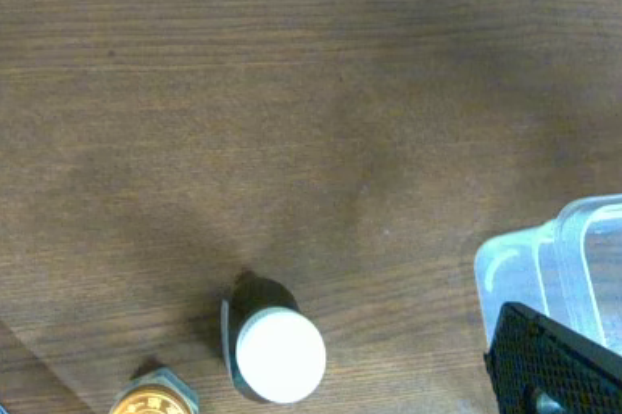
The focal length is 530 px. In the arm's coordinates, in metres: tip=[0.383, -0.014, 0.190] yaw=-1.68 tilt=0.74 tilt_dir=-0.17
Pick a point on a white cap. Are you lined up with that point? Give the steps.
White cap: at (279, 350)
Where the gripper would land if lowered straight down: (217, 313)
Offset right in the picture ≈ 0.020 m
Offset up in the picture ≈ -0.011 m
Picture right, in the arm's axes = (cos(yaw), sin(yaw)) = (cos(-1.68), sin(-1.68)) = (-0.109, -0.994)
Picture up, in the arm's axes = (-sin(yaw), cos(yaw)) = (0.994, -0.109)
Move = offset right × picture right + offset up × picture up = 0.020 × (-0.109, -0.994) + (-0.011) × (0.994, -0.109) = (-0.013, -0.019) m
New position = tip + move = (0.383, -0.014) + (-0.013, -0.019) = (0.370, -0.033) m
Distance to move = √((-0.013)² + (-0.019)²) = 0.023 m
Lined up (within 0.02 m)? 0.023 ≥ 0.02, so no
